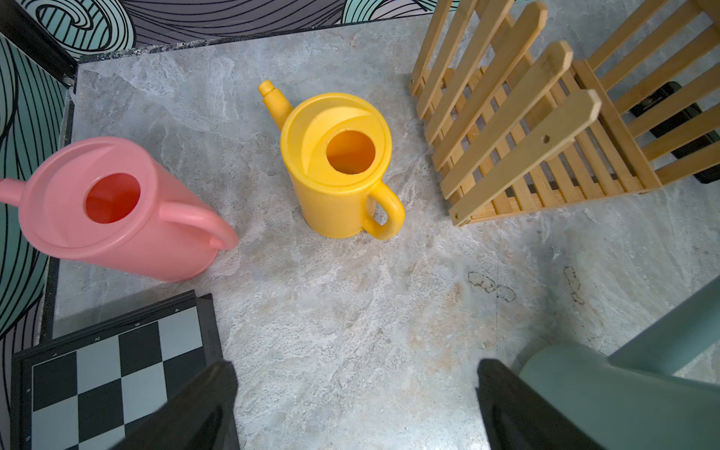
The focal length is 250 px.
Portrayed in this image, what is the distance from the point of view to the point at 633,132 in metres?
0.34

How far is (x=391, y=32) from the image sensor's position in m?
0.42

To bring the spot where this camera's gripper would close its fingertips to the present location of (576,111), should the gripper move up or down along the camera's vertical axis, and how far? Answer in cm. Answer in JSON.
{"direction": "up", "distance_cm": 11.3}

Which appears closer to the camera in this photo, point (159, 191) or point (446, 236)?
point (159, 191)

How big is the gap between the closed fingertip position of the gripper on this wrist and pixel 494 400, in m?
0.05

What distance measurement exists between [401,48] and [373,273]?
34.3 cm

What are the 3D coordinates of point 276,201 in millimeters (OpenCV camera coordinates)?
(-99, -31, 317)

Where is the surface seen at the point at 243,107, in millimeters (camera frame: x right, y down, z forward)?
(-159, -161, 358)

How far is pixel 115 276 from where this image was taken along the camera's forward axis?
0.926ft

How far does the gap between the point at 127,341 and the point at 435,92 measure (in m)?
0.40

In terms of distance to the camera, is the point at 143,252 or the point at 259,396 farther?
the point at 259,396

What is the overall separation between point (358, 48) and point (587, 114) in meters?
0.36

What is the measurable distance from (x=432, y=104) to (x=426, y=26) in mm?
195

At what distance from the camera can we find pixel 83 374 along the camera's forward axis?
0.724 ft

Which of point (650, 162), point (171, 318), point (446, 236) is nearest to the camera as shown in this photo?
point (171, 318)

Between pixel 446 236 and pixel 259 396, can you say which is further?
pixel 446 236

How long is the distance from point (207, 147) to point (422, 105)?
287 millimetres

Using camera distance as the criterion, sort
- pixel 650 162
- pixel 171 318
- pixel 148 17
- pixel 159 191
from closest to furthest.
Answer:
pixel 159 191 < pixel 171 318 < pixel 650 162 < pixel 148 17

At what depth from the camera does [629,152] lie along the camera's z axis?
341 millimetres

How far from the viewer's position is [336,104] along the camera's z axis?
0.711 ft

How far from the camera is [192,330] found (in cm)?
23.5

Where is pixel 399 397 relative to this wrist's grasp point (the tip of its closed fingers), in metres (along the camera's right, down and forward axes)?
(0.046, 0.113, 0.166)

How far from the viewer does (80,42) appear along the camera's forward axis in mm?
378

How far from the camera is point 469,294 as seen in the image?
0.29 m

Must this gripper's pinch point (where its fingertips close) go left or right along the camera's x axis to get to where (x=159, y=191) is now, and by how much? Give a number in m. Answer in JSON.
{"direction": "left", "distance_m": 0.152}

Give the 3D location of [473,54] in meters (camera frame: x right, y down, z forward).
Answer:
(0.106, -0.147, 0.227)

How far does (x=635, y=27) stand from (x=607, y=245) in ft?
0.88
